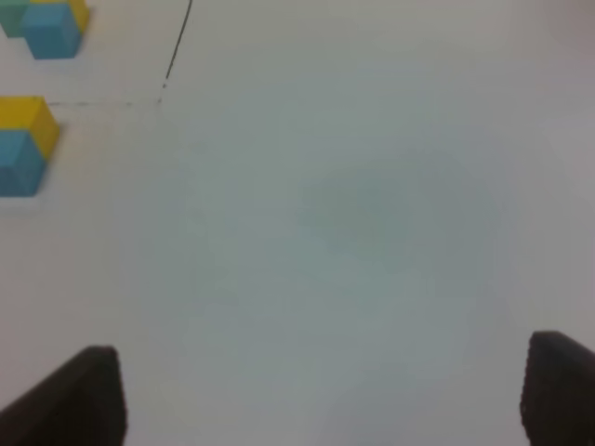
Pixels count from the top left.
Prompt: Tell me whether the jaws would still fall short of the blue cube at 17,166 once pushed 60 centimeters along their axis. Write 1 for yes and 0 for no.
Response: 0

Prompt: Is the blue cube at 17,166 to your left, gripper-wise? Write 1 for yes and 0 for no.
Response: 1

